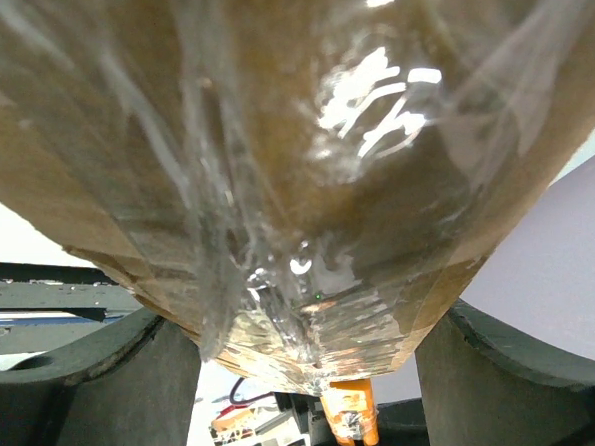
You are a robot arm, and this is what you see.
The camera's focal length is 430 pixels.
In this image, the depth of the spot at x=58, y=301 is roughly 36.8 centimetres.
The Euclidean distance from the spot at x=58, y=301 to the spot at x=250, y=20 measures 39.0 centimetres.
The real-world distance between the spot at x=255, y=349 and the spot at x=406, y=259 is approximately 5.0 centimetres.
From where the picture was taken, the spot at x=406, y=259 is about 7.2 centimetres away.
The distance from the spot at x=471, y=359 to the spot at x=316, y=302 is 3.4 centimetres.
